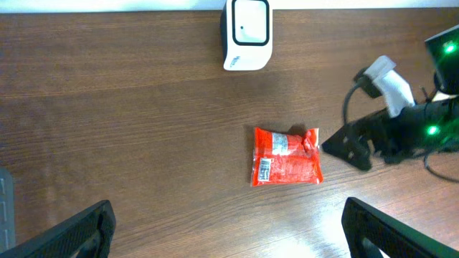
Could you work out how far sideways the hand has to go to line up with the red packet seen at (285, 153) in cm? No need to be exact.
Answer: Best guess: 11cm to the right.
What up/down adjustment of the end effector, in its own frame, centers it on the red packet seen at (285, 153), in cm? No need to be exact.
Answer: Move the gripper 17cm down.
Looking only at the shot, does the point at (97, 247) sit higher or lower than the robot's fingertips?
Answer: The point at (97, 247) is lower in the shot.
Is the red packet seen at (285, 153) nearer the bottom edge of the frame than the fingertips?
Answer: No.
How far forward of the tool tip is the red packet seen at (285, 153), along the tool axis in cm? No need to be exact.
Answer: Approximately 31cm.
